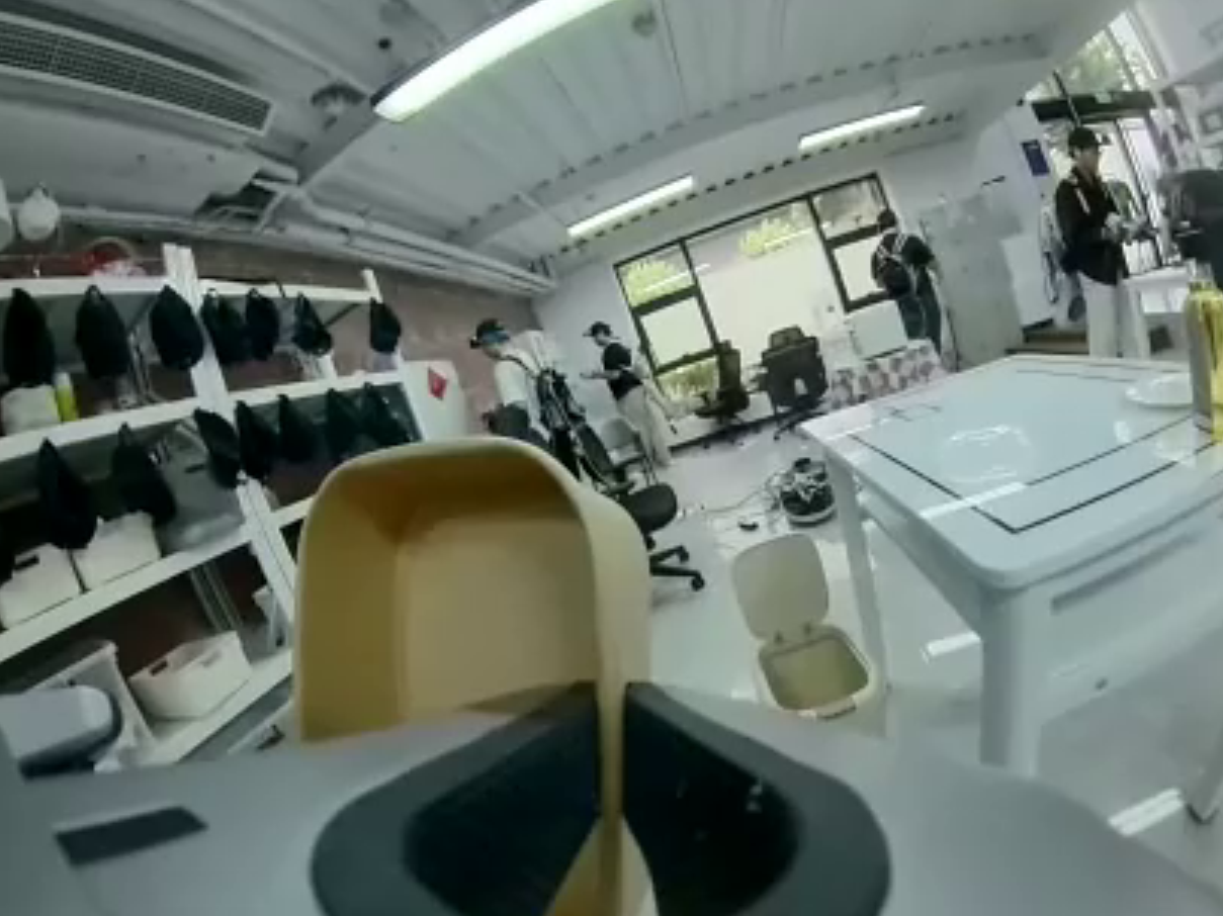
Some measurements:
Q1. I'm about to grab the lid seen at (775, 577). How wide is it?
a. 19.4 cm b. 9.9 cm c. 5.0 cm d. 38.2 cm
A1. a.

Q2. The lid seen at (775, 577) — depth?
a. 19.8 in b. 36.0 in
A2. b.

